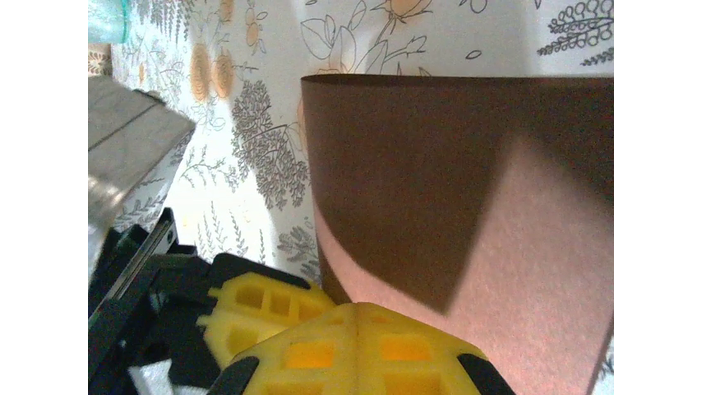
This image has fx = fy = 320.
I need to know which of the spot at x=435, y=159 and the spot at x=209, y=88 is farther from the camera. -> The spot at x=209, y=88.
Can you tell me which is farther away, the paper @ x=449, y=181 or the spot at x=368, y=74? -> The spot at x=368, y=74 is the more distant one.
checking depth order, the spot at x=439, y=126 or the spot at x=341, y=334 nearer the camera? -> Pretty sure it's the spot at x=341, y=334.
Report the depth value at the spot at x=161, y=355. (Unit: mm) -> The camera is 90 millimetres from the spot at x=161, y=355.
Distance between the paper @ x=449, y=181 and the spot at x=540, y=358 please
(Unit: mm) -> It's about 53 millimetres.
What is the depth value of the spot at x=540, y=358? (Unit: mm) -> Roughly 83 millimetres from the viewpoint.
